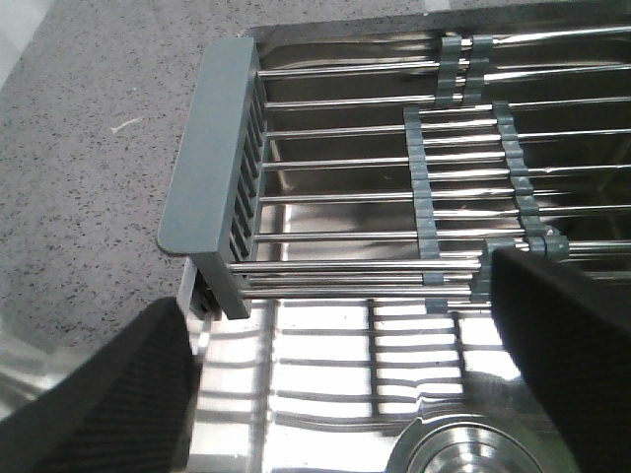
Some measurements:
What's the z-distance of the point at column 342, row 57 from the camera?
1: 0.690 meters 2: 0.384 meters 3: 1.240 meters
2
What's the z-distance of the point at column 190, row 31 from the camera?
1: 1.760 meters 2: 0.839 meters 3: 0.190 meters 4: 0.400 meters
4
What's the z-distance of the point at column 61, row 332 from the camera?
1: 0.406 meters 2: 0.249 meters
2
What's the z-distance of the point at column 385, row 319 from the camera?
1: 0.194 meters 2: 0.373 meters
2
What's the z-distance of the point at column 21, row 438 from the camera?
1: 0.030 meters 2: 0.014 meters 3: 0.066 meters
3
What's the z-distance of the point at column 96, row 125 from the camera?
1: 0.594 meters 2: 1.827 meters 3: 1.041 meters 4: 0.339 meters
4
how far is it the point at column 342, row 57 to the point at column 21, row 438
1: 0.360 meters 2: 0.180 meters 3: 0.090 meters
1
